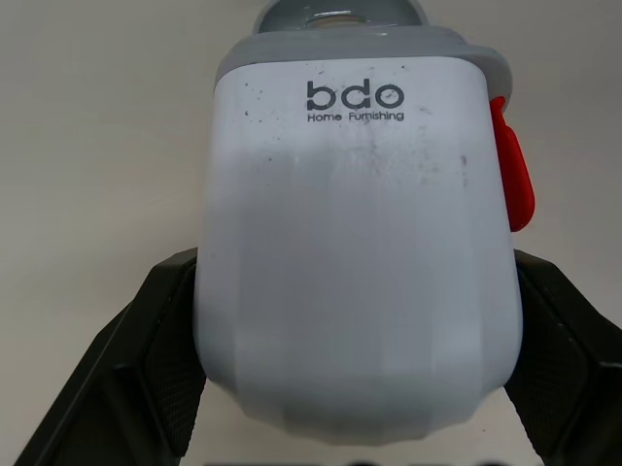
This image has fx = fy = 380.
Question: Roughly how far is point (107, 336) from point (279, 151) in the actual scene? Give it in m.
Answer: 0.04

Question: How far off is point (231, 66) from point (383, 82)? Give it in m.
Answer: 0.03

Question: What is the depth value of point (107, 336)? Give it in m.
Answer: 0.06

